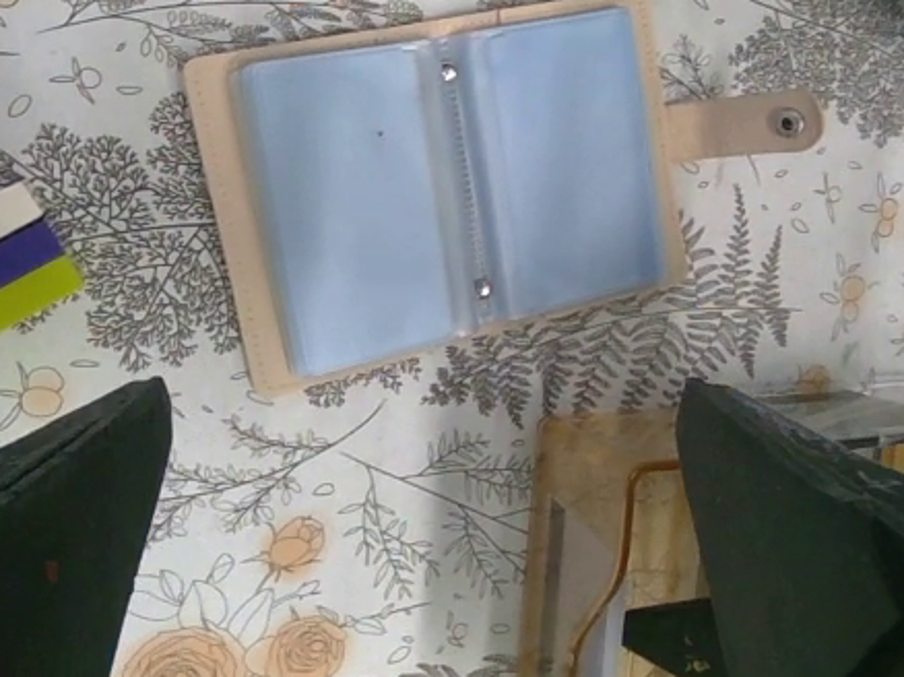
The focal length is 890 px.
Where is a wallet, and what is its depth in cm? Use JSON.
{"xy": [440, 157], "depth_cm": 27.8}
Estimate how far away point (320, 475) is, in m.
0.291
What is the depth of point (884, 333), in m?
0.380
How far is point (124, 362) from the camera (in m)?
0.262
